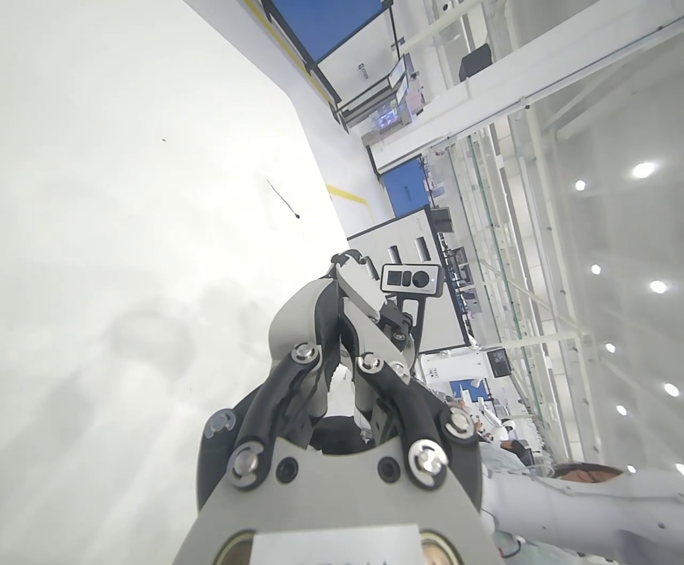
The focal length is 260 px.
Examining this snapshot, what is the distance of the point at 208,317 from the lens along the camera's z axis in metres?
0.240

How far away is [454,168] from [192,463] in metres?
4.673

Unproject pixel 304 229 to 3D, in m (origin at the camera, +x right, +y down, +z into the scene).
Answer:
(-0.060, -0.131, 0.472)

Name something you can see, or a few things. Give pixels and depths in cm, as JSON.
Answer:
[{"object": "short black strip", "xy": [282, 197], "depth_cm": 43.1}, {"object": "table", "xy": [134, 161], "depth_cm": 21.1}]

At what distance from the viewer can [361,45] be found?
2.594 meters

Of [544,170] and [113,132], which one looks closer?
[113,132]

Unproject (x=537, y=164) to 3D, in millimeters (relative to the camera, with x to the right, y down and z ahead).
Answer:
(2748, -1821, 3253)

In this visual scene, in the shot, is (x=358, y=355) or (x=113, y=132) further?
(x=113, y=132)

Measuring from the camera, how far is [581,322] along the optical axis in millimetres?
3520

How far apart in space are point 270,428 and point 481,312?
505.2 cm

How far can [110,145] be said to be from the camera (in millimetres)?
194

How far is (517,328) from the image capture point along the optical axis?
427.5 cm

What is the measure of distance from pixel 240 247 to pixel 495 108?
3.552m

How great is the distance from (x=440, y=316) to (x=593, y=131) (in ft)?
10.993

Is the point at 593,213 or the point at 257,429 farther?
the point at 593,213

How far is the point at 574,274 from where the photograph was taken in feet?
11.090

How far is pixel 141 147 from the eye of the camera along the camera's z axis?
0.220 metres

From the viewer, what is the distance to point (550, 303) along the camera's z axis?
12.360ft
